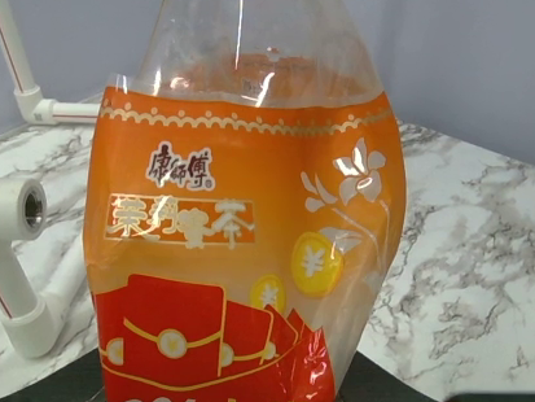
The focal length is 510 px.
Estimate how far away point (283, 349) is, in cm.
7.5
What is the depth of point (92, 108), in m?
0.677
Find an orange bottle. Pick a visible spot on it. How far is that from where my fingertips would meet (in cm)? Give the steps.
Where the fingertips would meet: pixel (233, 310), depth ~ 14.9 cm
Orange bottle: pixel (241, 254), depth ~ 7.4 cm
Forward = object depth - fingertip depth = 7.4 - 14.9 = -7.5 cm
Right of the fingertips ~ 0.5 cm
Down from the fingertips ~ -1.8 cm
Total distance = sqrt(forward**2 + right**2 + down**2) = sqrt((-7.5)**2 + 0.5**2 + (-1.8)**2) = 7.7 cm
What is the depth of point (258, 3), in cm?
8.9
